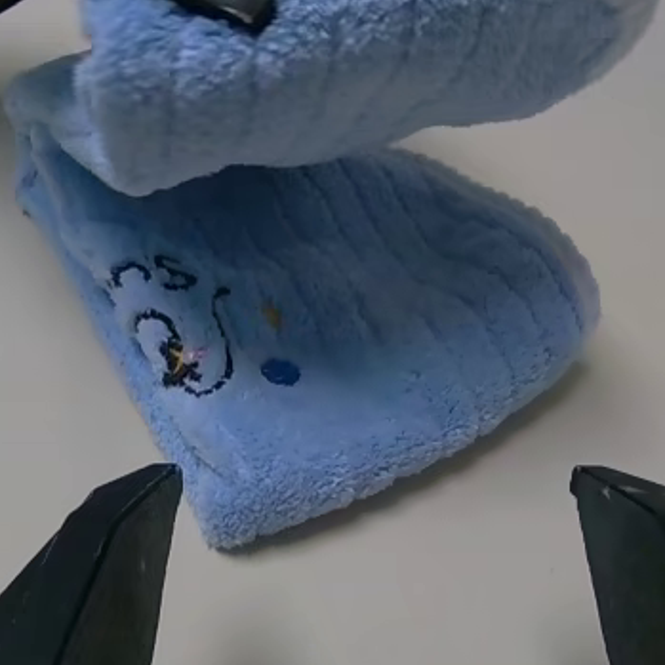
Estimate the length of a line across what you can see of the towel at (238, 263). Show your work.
Actual size ≈ 11.0 cm
Endpoints: (101, 339), (426, 160)
Apparent size = sqrt((426 - 101)^2 + (339 - 160)^2) = 371 px
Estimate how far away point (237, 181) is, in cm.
21.3
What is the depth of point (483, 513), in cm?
19.1
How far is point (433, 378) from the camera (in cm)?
18.8
